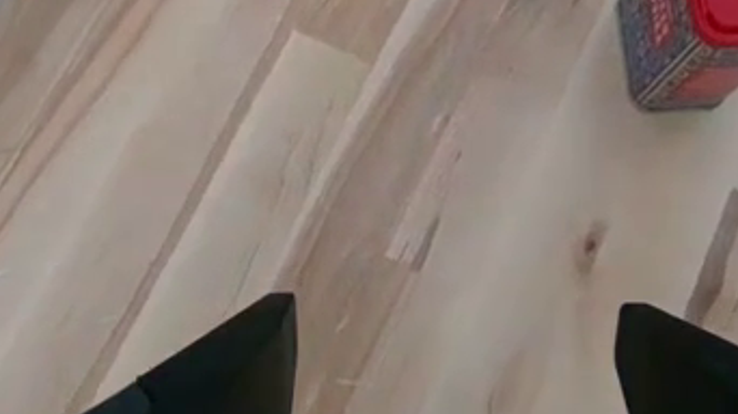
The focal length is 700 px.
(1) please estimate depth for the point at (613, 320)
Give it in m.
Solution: 0.310 m or so.
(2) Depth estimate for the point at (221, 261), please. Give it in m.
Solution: Roughly 0.321 m.
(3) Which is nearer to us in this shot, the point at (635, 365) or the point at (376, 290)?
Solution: That's the point at (635, 365).
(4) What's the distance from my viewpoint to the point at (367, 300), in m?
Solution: 0.315 m or so.
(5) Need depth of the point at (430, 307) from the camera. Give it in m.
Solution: Roughly 0.314 m.
